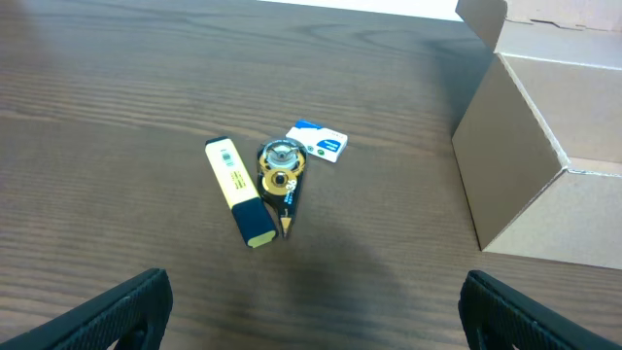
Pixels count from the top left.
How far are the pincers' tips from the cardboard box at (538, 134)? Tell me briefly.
roughly 7.4 in
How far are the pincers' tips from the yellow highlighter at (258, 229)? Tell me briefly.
roughly 5.6 in
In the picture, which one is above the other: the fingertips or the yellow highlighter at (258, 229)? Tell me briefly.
The yellow highlighter at (258, 229) appears above the fingertips in the picture.
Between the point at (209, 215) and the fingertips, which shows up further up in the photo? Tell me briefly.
The point at (209, 215) is further up in the photo.
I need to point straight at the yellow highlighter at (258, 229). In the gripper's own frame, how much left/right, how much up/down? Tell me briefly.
Move 1.6 in to the left and 2.6 in down.
